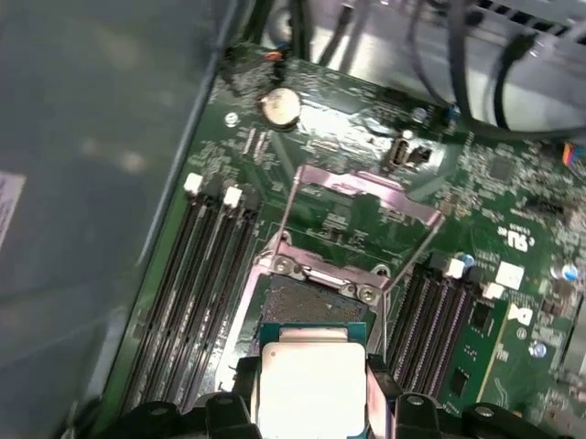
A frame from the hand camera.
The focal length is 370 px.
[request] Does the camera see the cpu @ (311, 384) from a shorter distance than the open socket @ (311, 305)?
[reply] Yes
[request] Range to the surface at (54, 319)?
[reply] Approximately 0.127m
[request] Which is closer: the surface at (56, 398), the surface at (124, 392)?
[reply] The surface at (56, 398)
